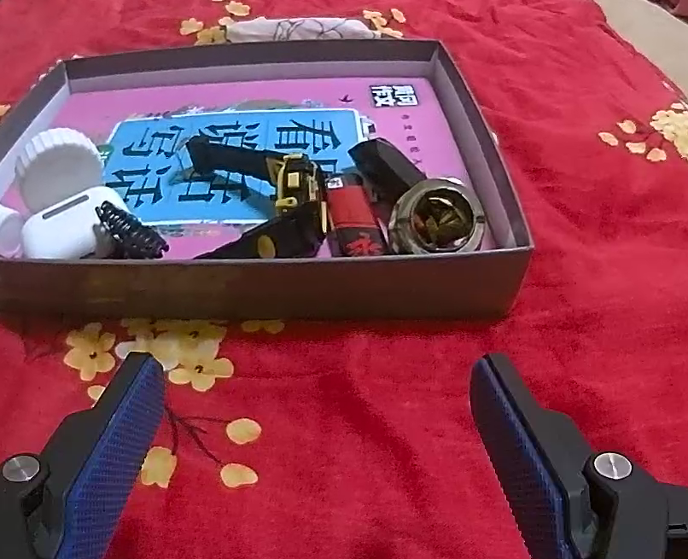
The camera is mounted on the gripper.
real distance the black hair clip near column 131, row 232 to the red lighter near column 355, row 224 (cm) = 10
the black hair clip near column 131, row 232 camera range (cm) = 23
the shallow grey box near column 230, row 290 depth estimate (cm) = 22
